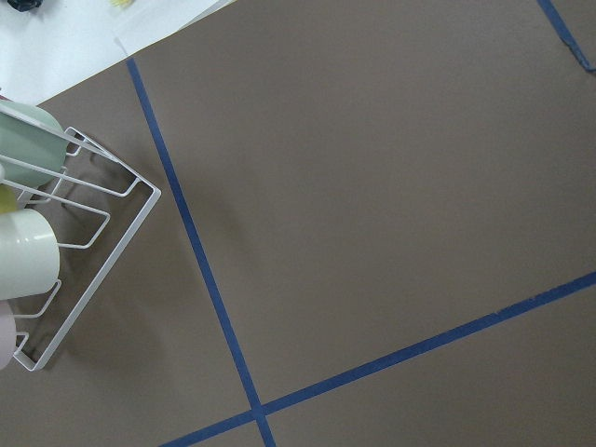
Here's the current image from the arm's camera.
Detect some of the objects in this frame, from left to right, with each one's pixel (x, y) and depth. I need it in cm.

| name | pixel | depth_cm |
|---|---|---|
| yellow object | [7, 199] | 38.0 |
| white mug | [7, 333] | 36.0 |
| white mug | [29, 249] | 34.8 |
| light green mug | [29, 143] | 35.3 |
| white paper sheet | [47, 50] | 63.1 |
| white wire dish rack | [58, 192] | 47.5 |

